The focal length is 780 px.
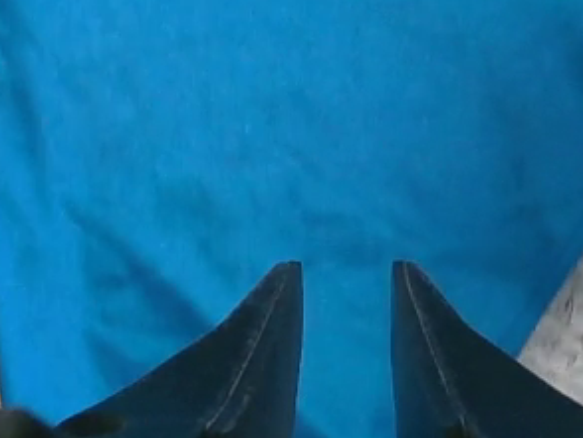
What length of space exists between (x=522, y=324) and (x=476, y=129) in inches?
2.23

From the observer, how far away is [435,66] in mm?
229

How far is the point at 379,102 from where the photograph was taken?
238 millimetres

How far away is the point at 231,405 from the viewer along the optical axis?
0.08 metres

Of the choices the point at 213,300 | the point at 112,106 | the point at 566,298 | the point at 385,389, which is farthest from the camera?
the point at 112,106

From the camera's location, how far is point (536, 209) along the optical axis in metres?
0.21

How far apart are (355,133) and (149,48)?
0.298ft

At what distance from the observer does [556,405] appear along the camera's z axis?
0.08 m

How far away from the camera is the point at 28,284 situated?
1.028ft

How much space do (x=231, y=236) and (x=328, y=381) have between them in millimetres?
59

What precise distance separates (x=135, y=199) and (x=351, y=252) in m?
0.09

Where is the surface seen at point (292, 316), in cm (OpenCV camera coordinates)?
(0.0, 1.6, 12.9)

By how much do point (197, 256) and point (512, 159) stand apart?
11.6cm

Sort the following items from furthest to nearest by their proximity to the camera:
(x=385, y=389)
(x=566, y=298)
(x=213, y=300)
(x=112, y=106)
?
(x=112, y=106)
(x=213, y=300)
(x=385, y=389)
(x=566, y=298)

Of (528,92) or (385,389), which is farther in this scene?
(385,389)

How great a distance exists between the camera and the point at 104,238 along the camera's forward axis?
29.7cm

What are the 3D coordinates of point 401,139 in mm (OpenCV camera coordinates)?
(34, -24, 235)

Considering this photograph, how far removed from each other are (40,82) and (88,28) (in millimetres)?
31

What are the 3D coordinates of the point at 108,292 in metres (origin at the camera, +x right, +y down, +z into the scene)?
(-0.067, 0.027, 0.296)

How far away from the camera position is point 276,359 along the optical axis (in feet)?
0.35

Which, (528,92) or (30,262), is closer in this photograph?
(528,92)

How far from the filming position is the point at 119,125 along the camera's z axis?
11.54 inches

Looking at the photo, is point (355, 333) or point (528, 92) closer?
point (528, 92)
